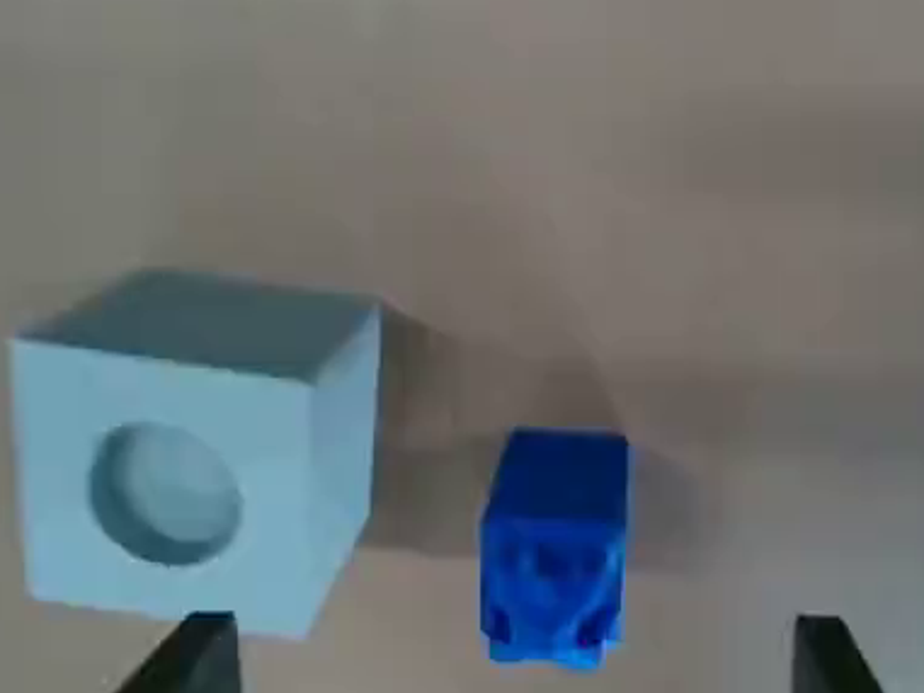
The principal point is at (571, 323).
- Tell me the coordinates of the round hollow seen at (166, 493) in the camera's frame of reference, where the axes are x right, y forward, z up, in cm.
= (-12.9, 29.7, -5.4)
